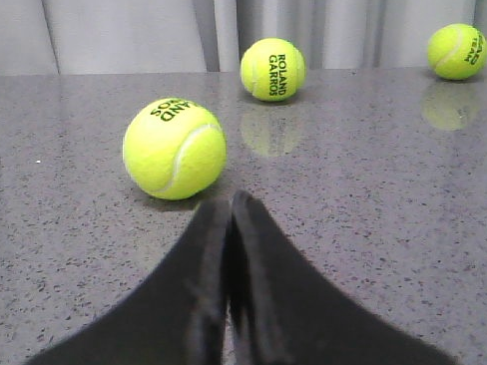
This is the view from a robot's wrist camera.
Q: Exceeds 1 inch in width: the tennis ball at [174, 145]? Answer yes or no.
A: yes
